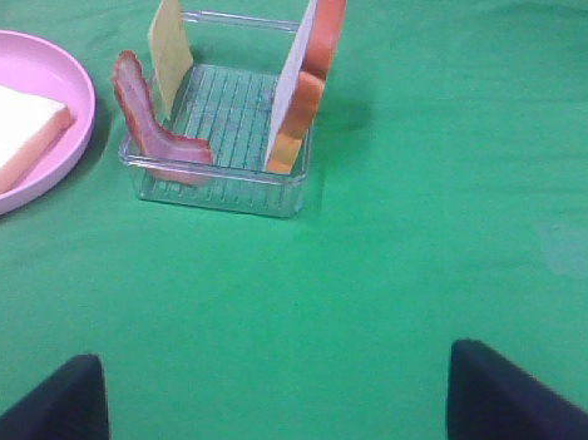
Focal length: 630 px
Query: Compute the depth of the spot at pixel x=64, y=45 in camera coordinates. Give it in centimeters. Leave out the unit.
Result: 57.9
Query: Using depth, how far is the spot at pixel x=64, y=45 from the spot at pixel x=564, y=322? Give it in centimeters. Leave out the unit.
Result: 47.9
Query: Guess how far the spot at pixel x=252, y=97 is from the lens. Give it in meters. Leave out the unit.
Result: 0.553
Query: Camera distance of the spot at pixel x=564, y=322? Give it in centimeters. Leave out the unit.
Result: 42.6
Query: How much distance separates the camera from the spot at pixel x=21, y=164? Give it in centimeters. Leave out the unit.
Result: 46.1
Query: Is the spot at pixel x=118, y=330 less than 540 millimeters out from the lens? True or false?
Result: True
